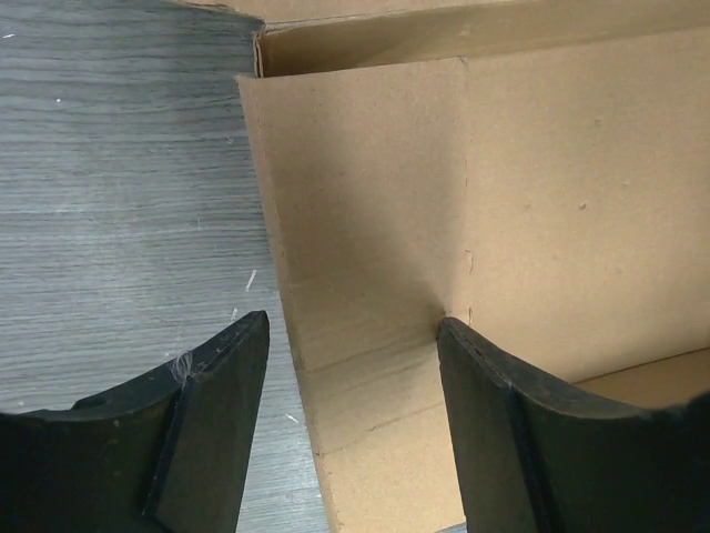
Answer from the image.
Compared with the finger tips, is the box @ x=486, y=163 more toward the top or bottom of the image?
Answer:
The box @ x=486, y=163 is closer to the top edge than the finger tips.
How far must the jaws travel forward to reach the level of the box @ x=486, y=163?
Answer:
6.8cm in the pointing direction.
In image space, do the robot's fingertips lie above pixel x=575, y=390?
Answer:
Yes.
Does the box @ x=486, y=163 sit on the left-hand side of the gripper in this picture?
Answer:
No.
